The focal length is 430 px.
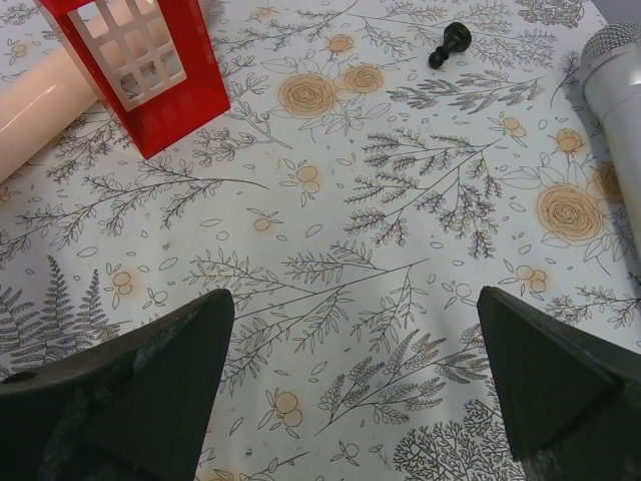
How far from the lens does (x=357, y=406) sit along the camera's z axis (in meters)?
0.201

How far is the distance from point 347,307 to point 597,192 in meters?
0.170

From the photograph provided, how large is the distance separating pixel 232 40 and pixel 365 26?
0.098 m

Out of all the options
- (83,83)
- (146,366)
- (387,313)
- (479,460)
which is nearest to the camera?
(146,366)

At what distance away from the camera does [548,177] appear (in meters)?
0.256

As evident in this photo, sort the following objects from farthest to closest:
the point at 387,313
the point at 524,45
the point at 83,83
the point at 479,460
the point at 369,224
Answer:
the point at 524,45, the point at 83,83, the point at 369,224, the point at 387,313, the point at 479,460

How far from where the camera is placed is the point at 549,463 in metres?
0.092

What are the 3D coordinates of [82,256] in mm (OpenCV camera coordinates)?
(-128, 8, 243)

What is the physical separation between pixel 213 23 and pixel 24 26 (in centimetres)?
13.7

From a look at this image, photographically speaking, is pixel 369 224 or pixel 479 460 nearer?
pixel 479 460

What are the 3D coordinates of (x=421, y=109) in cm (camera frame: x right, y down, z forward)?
(6.8, -8.7, 28.5)

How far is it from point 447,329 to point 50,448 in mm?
183

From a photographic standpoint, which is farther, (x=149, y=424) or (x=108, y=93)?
(x=108, y=93)

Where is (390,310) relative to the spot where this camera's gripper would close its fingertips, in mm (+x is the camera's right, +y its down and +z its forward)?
(25, 16, 73)

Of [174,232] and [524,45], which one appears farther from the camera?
[524,45]

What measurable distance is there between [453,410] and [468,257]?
0.082 m

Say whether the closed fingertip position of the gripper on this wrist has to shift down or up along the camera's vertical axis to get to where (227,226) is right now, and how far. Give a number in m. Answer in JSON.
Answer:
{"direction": "up", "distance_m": 0.028}

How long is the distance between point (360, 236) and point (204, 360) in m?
0.135

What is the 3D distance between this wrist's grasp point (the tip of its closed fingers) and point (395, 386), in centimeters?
7.8

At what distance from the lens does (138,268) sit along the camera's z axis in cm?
23.9

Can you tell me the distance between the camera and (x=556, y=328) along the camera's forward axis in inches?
3.96

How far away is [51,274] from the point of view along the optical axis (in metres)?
0.239

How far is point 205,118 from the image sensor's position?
0.284 m

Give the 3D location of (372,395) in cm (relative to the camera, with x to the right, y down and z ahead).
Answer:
(2.5, 7.3, 20.3)

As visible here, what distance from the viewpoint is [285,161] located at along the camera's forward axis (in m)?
0.268

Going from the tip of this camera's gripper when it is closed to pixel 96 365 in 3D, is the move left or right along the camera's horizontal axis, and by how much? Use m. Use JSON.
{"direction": "left", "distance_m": 0.054}

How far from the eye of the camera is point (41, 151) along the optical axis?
0.278 meters
